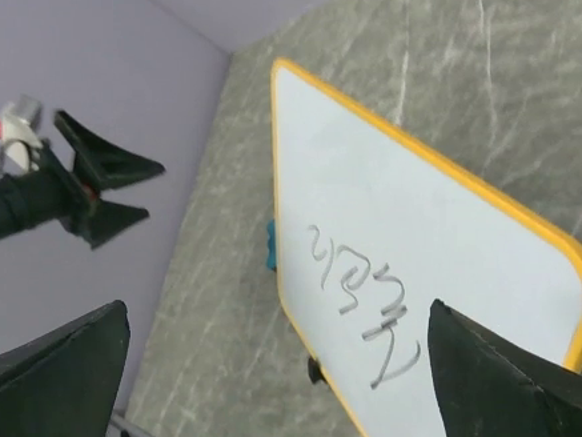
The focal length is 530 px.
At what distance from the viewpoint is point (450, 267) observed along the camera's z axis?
10.98 inches

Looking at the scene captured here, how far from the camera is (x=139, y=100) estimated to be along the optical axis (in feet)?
3.116

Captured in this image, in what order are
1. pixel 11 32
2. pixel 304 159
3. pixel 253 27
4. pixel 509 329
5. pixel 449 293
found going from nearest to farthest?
1. pixel 509 329
2. pixel 449 293
3. pixel 304 159
4. pixel 11 32
5. pixel 253 27

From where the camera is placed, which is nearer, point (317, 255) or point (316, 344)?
point (317, 255)

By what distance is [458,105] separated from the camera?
0.540 meters

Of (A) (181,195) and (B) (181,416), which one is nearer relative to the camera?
(B) (181,416)

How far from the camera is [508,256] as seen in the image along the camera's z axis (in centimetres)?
23.7

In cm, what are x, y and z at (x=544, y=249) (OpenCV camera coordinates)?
(10.5, 1.3, 21.5)

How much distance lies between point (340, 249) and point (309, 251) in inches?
2.64

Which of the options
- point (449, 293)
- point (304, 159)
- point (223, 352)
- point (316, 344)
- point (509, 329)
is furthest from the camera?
point (223, 352)

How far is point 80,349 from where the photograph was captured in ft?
0.378

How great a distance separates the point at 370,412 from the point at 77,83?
737mm

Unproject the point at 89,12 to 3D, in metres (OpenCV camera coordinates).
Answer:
(-0.343, -0.350, 0.909)

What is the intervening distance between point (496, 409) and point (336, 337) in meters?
0.368

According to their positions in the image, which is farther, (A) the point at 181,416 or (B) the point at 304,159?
(A) the point at 181,416

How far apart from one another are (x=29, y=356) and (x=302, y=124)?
349mm

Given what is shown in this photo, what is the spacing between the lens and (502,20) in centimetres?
53.7

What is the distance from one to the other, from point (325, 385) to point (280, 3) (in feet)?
2.094

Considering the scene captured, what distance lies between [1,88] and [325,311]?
653 millimetres

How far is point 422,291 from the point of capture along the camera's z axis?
310 mm

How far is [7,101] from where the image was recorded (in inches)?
32.19

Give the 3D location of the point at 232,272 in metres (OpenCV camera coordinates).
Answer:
(-0.085, 0.079, 0.756)

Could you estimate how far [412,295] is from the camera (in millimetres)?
323
